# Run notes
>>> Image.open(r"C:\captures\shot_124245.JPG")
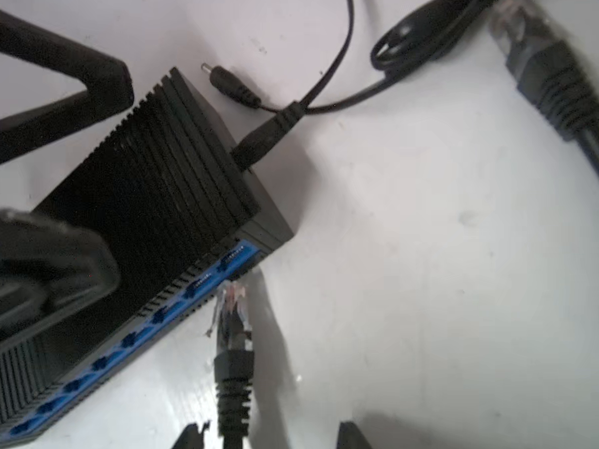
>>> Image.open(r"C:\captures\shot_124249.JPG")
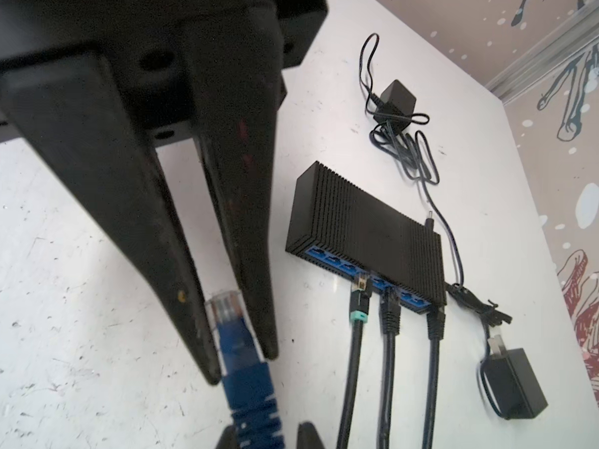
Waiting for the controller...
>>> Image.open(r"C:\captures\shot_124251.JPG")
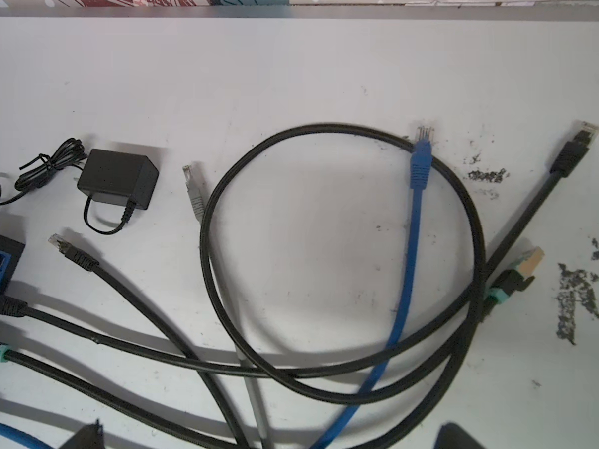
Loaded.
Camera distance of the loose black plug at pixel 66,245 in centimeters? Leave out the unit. 26.1
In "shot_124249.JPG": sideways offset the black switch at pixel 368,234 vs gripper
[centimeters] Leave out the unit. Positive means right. 7.9
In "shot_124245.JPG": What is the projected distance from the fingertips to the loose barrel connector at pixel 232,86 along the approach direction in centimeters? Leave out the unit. 8.8
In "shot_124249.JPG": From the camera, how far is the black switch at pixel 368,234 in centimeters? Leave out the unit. 25.9
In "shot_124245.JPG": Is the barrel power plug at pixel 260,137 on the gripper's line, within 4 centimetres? Nope.
